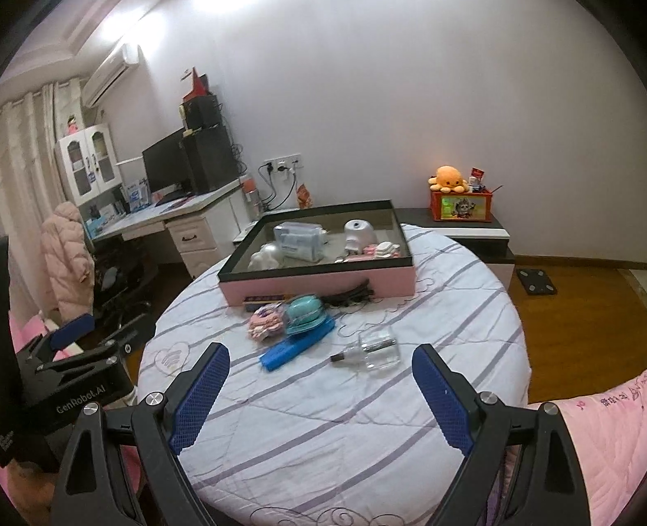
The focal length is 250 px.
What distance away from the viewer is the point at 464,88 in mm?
975

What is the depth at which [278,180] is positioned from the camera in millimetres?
1527

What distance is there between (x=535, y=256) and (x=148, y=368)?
205.1cm

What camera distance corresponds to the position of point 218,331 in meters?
0.329

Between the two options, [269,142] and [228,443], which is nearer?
[228,443]

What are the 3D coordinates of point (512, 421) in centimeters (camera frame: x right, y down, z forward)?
(6.1, 4.9, 5.2)

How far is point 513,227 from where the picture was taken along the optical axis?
1297mm

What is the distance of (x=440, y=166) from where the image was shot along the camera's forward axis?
1262 mm

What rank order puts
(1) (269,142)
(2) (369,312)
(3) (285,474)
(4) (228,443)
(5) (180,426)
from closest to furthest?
1. (5) (180,426)
2. (3) (285,474)
3. (4) (228,443)
4. (2) (369,312)
5. (1) (269,142)

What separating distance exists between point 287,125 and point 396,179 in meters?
0.715

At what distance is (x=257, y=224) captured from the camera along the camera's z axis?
513mm

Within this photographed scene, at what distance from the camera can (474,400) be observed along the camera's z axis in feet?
0.214

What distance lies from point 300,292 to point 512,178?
153.1 centimetres

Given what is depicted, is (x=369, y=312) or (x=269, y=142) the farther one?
(x=269, y=142)

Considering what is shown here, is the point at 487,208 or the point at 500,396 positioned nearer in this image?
the point at 500,396

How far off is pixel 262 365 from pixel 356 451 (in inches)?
5.80

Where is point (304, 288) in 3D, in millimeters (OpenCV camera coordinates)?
(-26, 35, 345)

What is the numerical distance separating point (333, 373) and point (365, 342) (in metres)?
0.051

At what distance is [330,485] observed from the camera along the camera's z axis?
144 mm

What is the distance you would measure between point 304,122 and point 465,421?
5.016 ft

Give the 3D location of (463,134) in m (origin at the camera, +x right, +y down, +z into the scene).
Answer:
(0.781, -0.731, 1.127)

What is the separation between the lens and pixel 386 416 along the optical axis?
0.191 meters

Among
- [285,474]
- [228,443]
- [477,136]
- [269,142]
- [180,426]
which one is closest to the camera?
[180,426]
